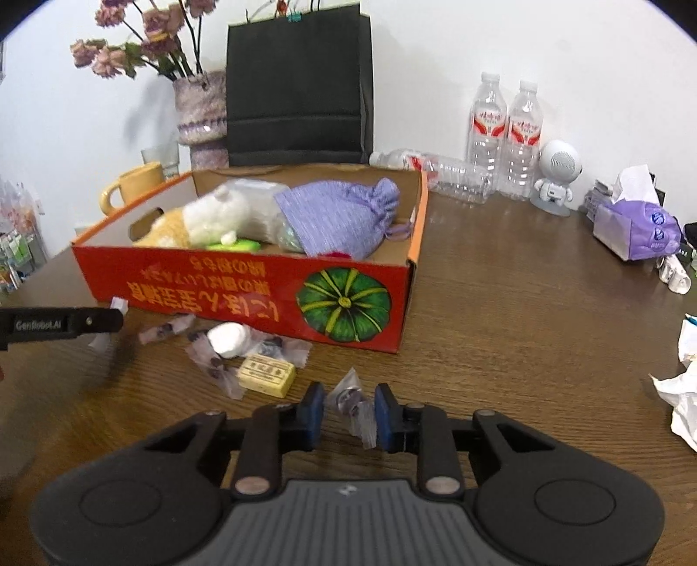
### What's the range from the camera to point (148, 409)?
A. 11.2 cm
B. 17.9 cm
B

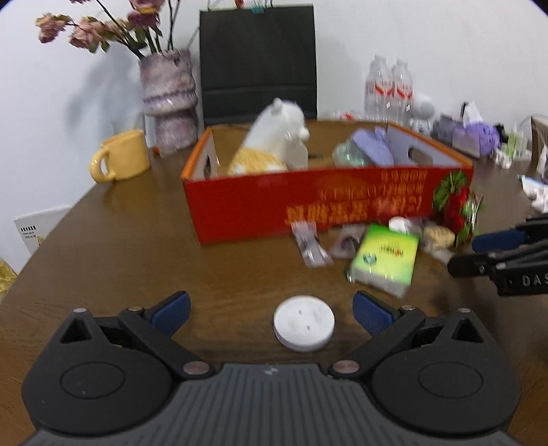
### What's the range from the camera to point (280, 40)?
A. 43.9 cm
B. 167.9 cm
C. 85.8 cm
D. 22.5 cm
A

